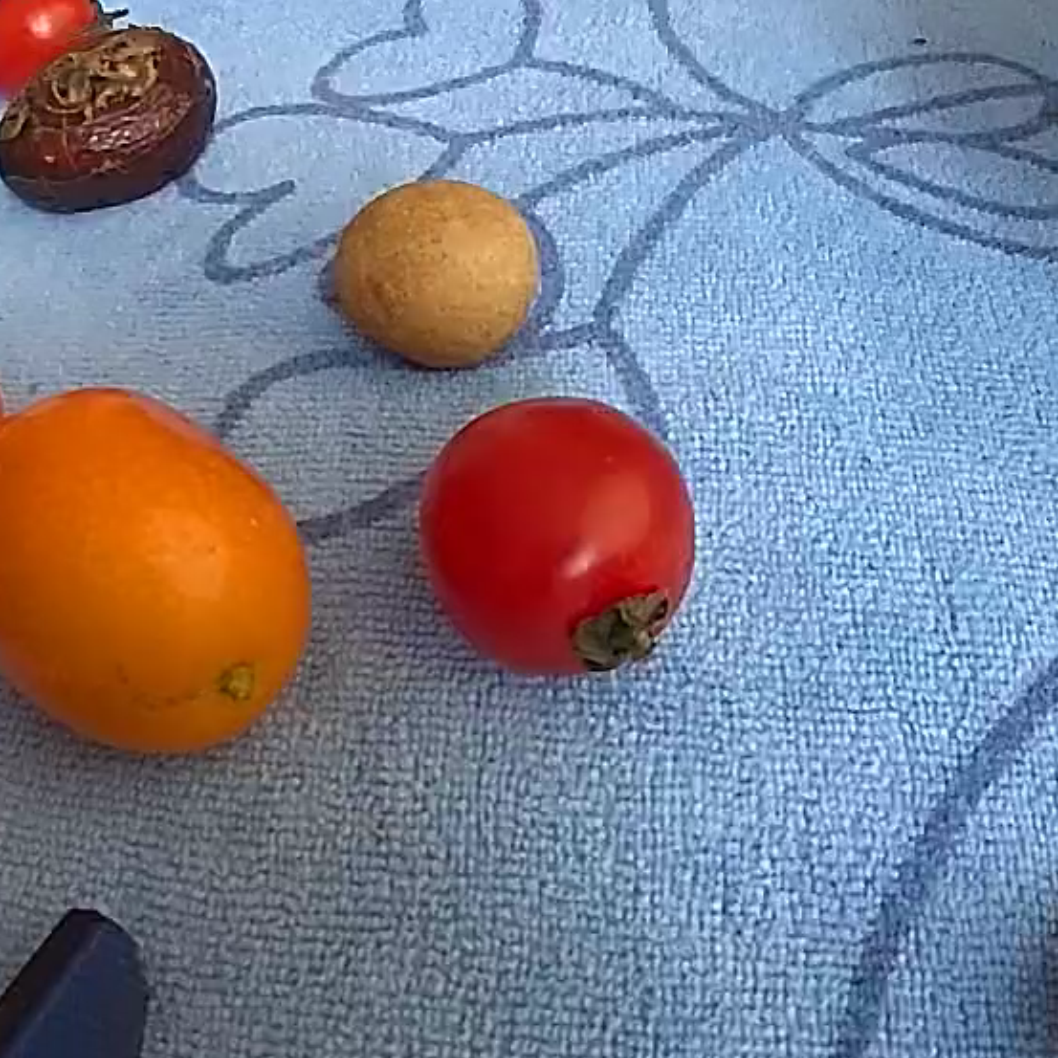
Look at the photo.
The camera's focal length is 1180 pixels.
Question: Using the red tomato at pixel <548, 521> as the anchor, which vertical direction in the image is the small brown fruit at pixel <431, 270>? Answer up or down.
Answer: up

Question: At a 1.4 centimeters opening, is the red tomato at pixel <548, 521> narrow enough for the gripper fingers? Answer yes or no.
Answer: No

